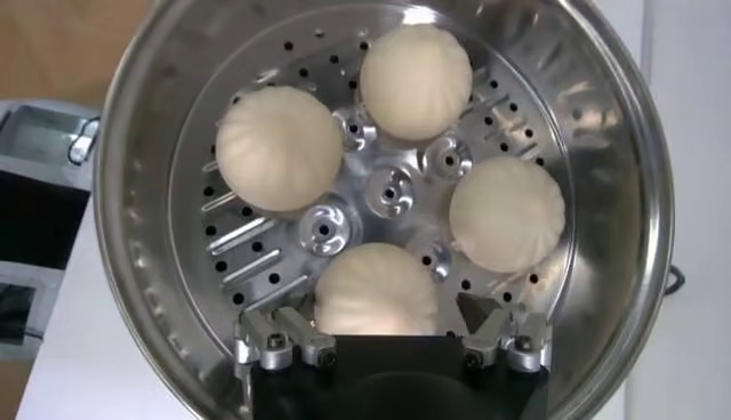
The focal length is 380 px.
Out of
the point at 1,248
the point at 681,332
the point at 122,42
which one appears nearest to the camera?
the point at 681,332

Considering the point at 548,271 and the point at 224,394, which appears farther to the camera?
the point at 548,271

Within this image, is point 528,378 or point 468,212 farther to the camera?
point 468,212

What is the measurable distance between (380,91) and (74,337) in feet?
1.16

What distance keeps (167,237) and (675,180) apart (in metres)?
0.56

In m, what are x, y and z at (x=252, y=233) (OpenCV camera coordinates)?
(-0.075, 0.014, 0.240)

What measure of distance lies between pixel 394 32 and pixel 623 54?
0.13 meters

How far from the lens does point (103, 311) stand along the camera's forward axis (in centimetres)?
34.7

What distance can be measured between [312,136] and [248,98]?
41 millimetres

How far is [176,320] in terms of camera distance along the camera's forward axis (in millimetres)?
191

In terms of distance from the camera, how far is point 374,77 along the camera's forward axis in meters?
0.23

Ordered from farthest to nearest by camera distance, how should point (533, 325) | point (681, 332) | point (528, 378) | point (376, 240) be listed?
point (681, 332) > point (376, 240) > point (533, 325) > point (528, 378)

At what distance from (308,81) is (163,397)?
0.31 meters

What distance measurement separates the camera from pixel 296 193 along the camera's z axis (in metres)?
0.21

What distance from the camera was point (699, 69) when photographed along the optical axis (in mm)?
491

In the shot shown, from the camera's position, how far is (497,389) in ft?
0.43

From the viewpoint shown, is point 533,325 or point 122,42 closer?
point 533,325

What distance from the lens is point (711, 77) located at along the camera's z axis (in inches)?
19.38

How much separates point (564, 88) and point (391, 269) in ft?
0.55

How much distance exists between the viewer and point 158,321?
0.539ft

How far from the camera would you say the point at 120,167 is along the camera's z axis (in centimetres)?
17.2

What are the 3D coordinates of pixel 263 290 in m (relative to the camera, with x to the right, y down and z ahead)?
(-0.067, 0.050, 0.235)

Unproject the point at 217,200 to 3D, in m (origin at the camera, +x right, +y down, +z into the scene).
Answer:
(-0.098, -0.007, 0.240)
